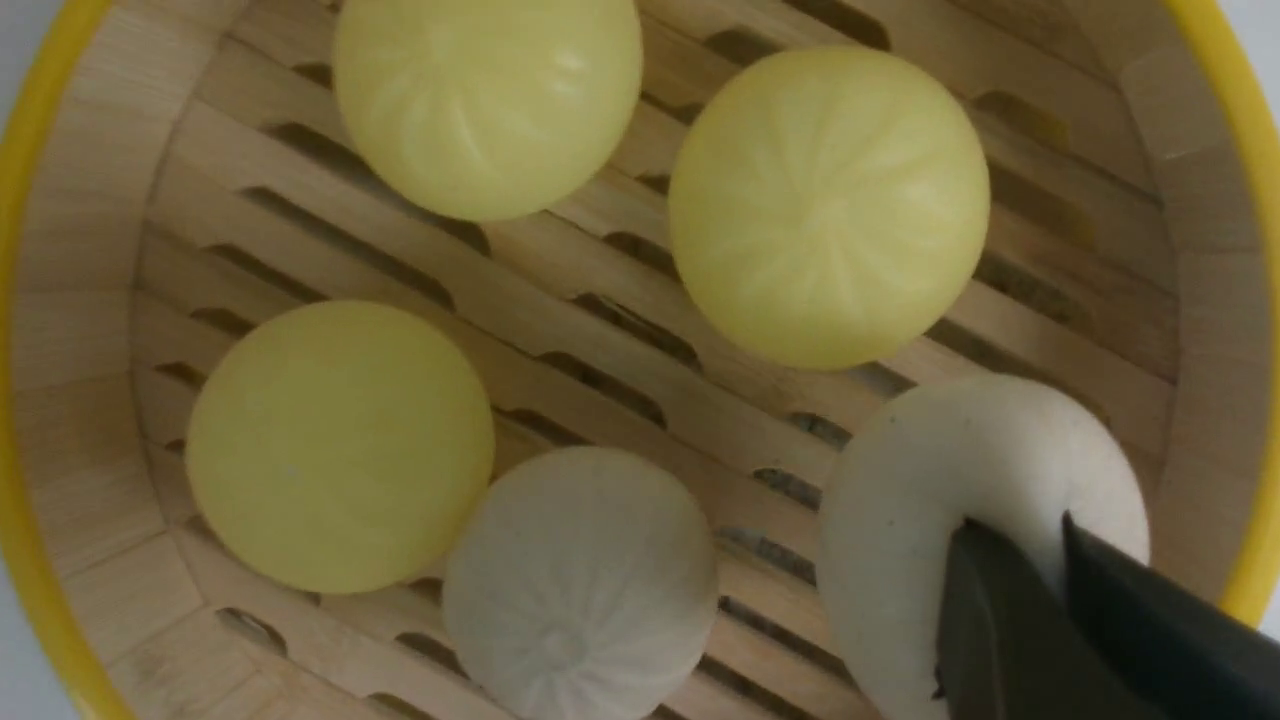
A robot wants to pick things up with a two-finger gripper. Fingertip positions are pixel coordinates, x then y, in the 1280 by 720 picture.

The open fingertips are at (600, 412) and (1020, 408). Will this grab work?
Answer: No

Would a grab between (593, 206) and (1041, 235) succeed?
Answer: Yes

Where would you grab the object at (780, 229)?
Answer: [[696, 43], [929, 381]]

